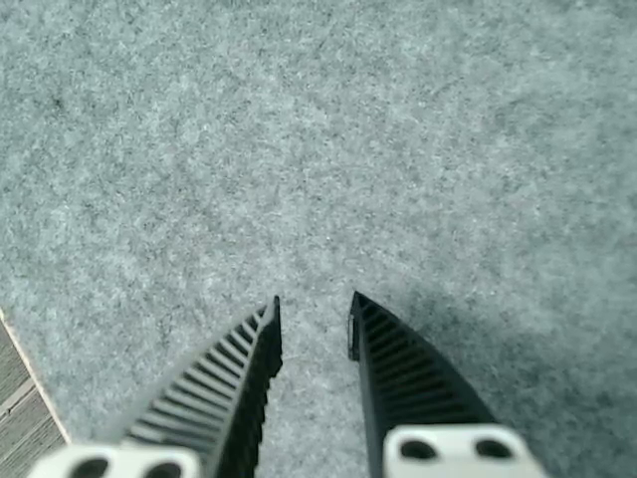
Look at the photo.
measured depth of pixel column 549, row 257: 5.4 inches
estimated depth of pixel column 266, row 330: 4.3 inches
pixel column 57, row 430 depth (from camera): 6.7 inches
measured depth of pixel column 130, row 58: 7.7 inches
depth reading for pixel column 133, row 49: 7.7 inches
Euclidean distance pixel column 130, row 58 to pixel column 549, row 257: 7.2 inches
